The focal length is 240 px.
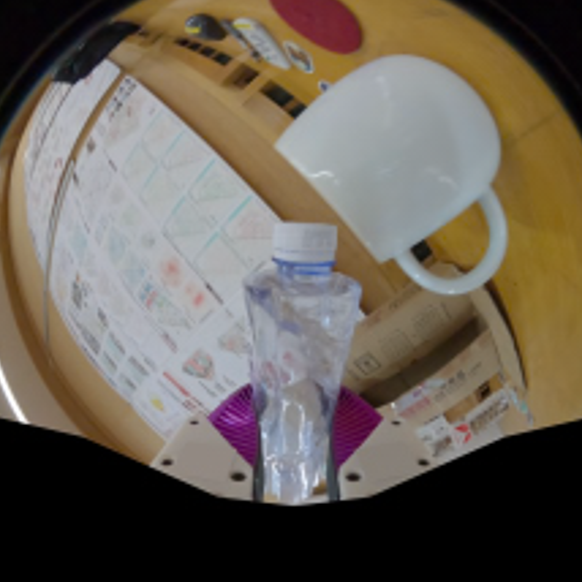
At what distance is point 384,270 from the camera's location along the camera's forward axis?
1.569ft

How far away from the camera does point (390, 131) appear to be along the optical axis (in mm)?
68

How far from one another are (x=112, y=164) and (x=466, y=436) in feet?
3.716

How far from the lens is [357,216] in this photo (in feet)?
0.274

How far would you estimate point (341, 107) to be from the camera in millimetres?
71

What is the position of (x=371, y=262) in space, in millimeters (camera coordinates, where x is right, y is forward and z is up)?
(168, 478, 60)

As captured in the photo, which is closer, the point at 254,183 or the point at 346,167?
the point at 346,167

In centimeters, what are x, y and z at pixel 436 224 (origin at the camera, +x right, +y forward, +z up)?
(6.5, 8.9, 3.0)

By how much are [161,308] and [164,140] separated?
455mm

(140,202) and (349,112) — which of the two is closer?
(349,112)

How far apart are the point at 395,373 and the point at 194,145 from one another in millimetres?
623

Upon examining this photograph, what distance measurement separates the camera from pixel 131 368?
2.498ft

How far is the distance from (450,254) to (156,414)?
1.208 meters

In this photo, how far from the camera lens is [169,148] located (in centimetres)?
43.3

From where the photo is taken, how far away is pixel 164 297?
23.07 inches

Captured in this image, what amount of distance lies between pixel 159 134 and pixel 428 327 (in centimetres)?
71.1

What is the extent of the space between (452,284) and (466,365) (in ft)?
0.979

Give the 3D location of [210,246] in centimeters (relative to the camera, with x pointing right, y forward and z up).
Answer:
(-18.0, 50.8, 10.1)

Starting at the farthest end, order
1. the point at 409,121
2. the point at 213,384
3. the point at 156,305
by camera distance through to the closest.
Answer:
the point at 213,384 → the point at 156,305 → the point at 409,121

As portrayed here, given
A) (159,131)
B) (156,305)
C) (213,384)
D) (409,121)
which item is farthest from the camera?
(213,384)

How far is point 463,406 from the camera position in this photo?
0.581 metres

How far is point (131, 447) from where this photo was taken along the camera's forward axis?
3.577ft

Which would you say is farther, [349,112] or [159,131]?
[159,131]
